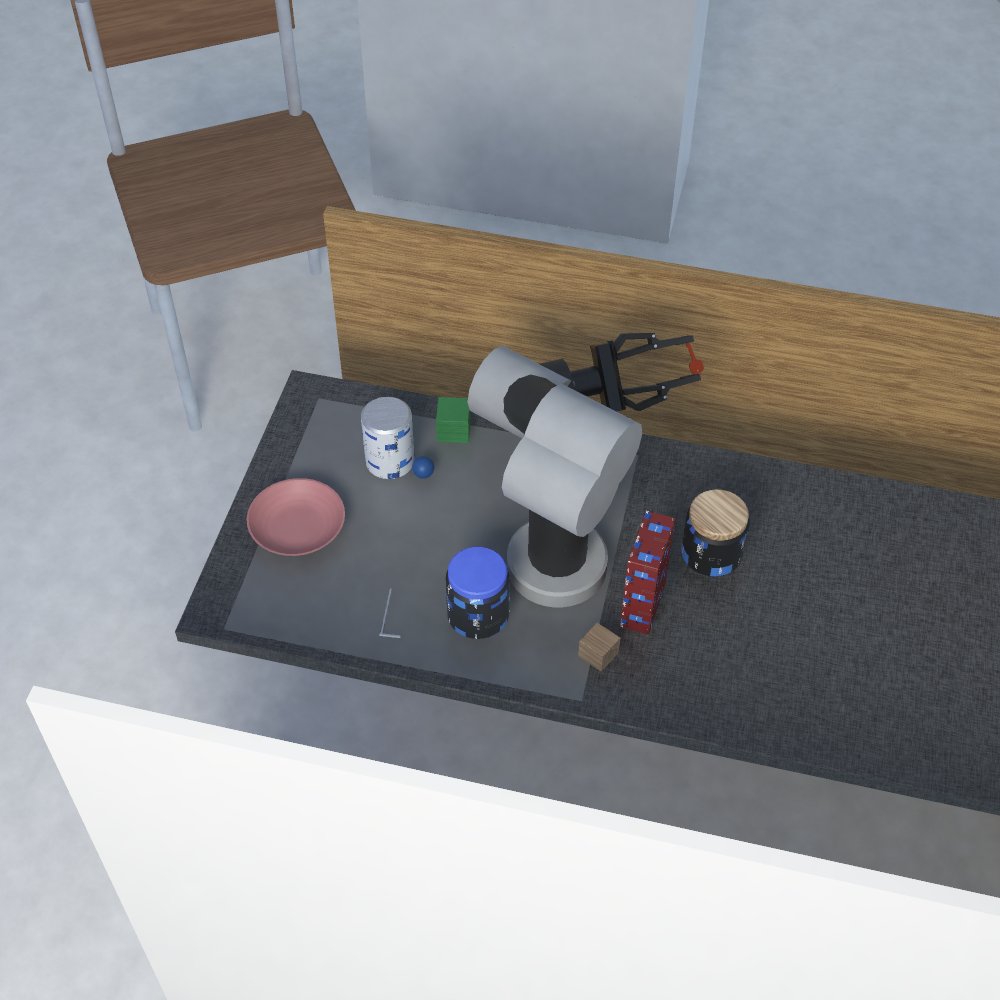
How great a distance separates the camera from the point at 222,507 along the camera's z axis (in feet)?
10.317

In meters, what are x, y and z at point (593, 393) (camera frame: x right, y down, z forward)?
(0.137, -0.156, 2.220)

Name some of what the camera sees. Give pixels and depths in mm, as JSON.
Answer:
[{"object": "bowl", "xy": [295, 517], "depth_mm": 2218}, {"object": "ball", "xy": [423, 467], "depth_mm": 2245}]

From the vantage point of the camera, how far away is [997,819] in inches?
106.69

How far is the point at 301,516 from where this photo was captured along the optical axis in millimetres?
2220

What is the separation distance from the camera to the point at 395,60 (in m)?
3.418

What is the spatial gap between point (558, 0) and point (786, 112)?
0.989m

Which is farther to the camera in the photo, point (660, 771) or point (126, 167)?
point (126, 167)

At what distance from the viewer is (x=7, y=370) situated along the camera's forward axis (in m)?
3.384

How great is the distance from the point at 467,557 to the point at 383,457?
0.858 feet

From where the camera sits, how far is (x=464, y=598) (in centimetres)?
202.2

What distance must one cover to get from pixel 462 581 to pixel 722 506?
1.266ft

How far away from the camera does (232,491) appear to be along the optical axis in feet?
10.403

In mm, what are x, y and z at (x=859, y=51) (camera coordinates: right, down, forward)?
(981, -1224, 4127)

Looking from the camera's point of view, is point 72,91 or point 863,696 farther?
point 72,91

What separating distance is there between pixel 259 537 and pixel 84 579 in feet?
3.231

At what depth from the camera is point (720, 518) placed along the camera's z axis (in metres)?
2.100

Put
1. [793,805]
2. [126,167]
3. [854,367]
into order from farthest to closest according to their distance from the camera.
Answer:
[126,167], [793,805], [854,367]
